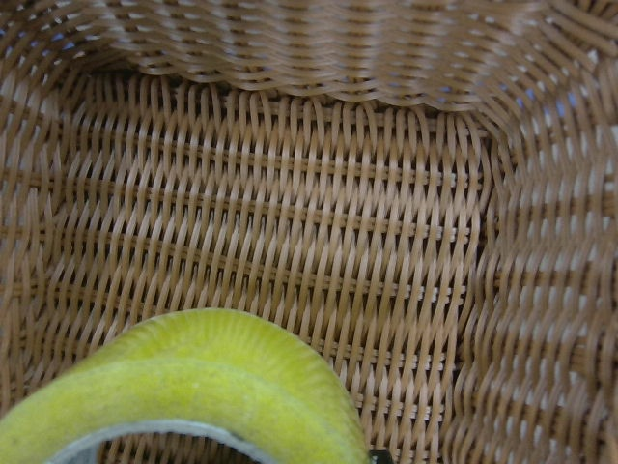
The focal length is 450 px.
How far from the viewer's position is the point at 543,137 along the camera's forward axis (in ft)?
0.503

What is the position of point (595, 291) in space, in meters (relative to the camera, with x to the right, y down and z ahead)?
(0.082, 0.016, 0.128)

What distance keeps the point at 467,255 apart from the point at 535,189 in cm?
3.6

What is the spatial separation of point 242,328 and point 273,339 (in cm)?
1.0

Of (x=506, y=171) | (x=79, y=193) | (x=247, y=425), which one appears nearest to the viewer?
(x=247, y=425)

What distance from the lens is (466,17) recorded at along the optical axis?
5.36 inches

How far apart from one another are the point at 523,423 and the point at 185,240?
0.462 ft

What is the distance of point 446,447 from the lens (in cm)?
17.1

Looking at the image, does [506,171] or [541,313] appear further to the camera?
[506,171]

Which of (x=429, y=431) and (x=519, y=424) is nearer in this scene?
(x=519, y=424)

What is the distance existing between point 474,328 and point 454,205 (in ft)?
0.158

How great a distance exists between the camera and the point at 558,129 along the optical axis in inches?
5.81

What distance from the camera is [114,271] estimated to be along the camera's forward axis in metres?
0.188

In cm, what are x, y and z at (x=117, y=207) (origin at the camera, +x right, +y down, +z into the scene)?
(-8.0, -1.1, 18.7)

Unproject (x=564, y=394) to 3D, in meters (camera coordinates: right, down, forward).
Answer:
(0.076, 0.048, 0.132)

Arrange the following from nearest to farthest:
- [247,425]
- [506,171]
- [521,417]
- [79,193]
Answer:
[247,425] → [521,417] → [506,171] → [79,193]

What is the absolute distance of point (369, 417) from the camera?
177mm

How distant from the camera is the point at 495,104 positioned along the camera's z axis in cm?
16.7

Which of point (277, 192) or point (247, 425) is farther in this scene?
point (277, 192)

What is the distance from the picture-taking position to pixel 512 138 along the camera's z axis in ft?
0.548

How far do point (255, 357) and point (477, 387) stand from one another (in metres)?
0.090

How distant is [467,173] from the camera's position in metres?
0.177

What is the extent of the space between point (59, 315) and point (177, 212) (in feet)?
0.221
